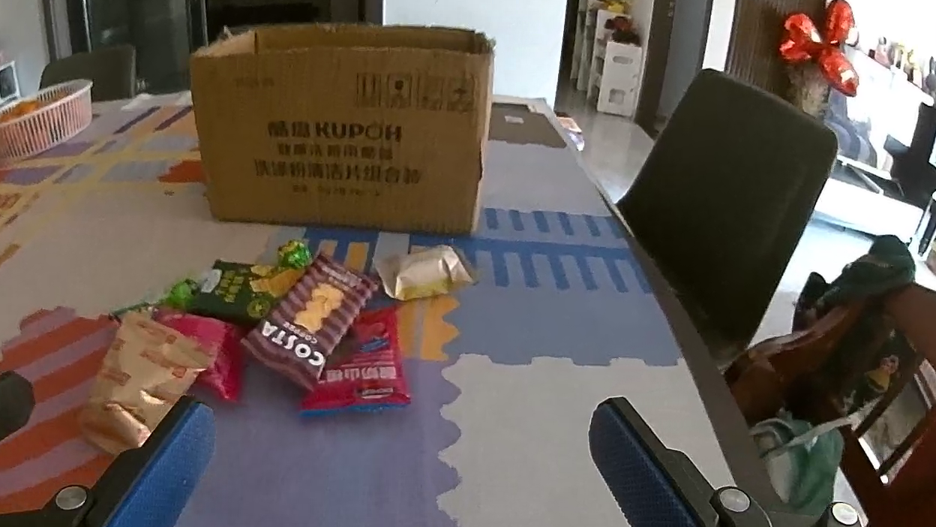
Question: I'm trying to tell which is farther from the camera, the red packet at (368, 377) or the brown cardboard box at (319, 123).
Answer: the brown cardboard box

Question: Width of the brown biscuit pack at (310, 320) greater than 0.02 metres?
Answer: yes

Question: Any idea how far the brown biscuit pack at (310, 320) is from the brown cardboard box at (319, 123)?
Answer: 0.156 metres

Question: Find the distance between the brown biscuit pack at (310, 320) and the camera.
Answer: 0.256 metres

